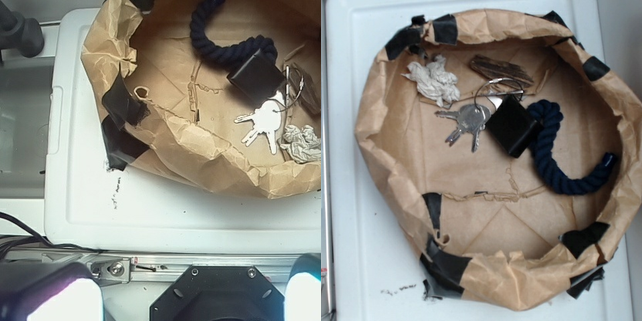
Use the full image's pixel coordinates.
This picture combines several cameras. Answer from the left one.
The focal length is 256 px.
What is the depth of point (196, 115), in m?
0.300
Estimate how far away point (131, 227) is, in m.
0.288
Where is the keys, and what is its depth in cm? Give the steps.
Location: (263, 125)
Opposite edges: (237, 117), (280, 123)
Apparent size = sqrt((280 - 237)^2 + (123 - 117)^2) = 43 px
Physical size: about 5.0 cm
Depth = focal length * physical size / apparent size = 256 * 5.0 / 43 = 29.8 cm
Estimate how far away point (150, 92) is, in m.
0.303
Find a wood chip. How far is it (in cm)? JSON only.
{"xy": [307, 90], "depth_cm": 28.8}
